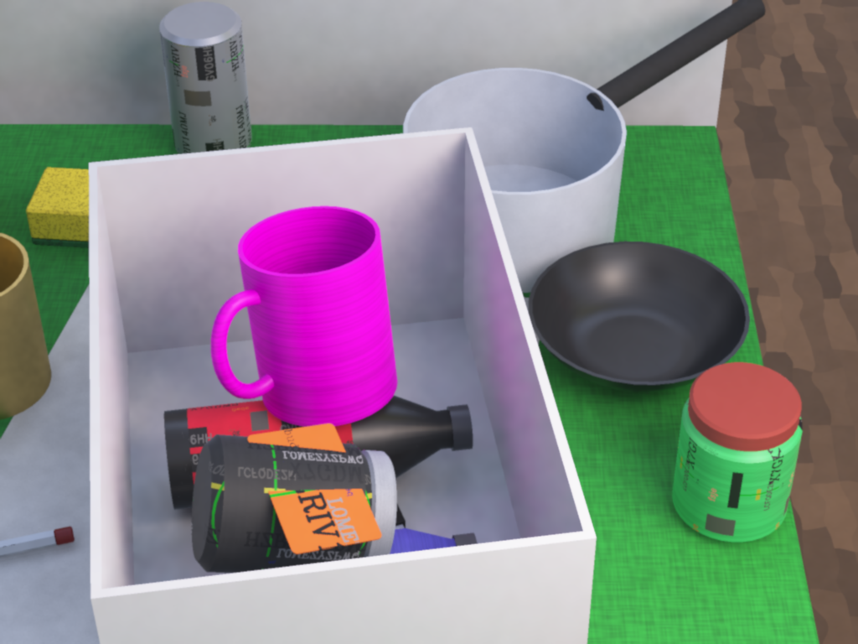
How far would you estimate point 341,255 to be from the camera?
1113 millimetres

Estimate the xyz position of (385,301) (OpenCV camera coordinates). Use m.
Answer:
(-0.027, -0.013, 1.076)

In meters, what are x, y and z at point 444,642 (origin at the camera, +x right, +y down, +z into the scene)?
(0.008, 0.174, 0.925)

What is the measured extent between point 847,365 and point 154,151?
1339 mm

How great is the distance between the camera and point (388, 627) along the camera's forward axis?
2.983 feet

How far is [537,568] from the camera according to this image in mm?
896

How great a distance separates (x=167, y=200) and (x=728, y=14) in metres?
0.50

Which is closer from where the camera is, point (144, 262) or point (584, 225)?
point (144, 262)

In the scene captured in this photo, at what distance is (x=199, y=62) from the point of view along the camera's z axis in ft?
4.46

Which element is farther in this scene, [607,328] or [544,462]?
[607,328]

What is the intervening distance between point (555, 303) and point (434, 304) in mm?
90

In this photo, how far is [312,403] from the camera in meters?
1.07

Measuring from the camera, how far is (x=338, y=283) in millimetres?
1032

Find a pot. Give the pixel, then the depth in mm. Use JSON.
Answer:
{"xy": [558, 141], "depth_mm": 1395}

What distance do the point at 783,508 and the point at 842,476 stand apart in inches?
49.08

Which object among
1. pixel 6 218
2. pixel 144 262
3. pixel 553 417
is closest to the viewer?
pixel 553 417

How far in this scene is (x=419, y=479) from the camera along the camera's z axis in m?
1.15

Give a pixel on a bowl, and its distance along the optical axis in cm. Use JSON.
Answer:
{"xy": [638, 315], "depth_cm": 127.6}

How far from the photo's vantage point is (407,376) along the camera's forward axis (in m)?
1.23
